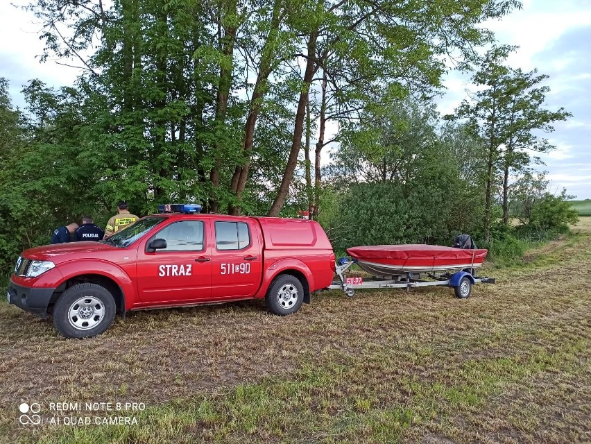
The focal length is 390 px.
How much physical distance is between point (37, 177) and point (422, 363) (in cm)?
864

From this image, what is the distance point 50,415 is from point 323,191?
33.1 feet

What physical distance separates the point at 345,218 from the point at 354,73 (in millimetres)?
7821

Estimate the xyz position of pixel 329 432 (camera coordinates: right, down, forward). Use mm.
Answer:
(280, 1717, 3146)

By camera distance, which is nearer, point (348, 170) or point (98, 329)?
point (98, 329)

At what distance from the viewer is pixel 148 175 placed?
8.21 m

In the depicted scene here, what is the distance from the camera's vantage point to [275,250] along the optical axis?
22.9 feet

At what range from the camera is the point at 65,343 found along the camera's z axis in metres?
5.00

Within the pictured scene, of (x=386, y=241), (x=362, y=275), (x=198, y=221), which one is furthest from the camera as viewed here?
(x=386, y=241)

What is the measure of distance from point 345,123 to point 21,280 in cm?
973

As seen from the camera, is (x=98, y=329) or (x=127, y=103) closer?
(x=98, y=329)

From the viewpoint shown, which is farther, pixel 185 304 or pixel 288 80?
pixel 288 80

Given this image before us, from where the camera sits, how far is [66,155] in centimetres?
885

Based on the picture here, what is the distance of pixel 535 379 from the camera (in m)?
4.30

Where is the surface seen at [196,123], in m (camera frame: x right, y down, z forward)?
(-2.39, -2.38, 9.34)

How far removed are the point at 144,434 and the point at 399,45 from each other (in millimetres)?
10597

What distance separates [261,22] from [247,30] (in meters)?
1.04

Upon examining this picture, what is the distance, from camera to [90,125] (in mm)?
8500

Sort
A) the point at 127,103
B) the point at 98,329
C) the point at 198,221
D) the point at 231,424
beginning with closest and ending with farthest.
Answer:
the point at 231,424 → the point at 98,329 → the point at 198,221 → the point at 127,103

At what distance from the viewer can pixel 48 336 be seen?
17.5 ft

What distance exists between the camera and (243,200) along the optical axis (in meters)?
10.6

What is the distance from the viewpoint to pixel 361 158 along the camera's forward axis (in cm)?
1995

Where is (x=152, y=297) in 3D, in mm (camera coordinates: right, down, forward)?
(-2175, 1153, 5859)
